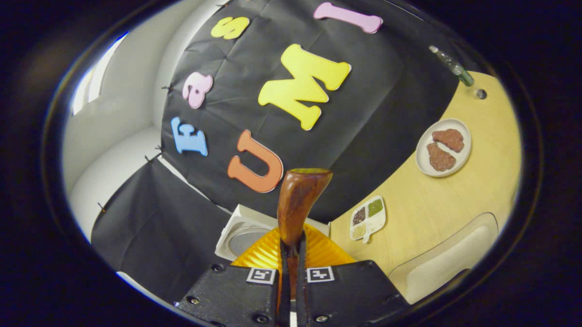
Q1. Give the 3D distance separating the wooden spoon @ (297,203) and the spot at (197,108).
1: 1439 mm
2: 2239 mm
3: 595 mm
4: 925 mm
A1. 4

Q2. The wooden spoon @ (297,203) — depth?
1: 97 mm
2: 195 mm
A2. 1

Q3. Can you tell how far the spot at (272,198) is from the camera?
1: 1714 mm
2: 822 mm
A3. 2

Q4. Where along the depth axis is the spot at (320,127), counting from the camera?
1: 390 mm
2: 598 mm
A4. 2

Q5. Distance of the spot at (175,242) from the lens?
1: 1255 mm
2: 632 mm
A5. 2

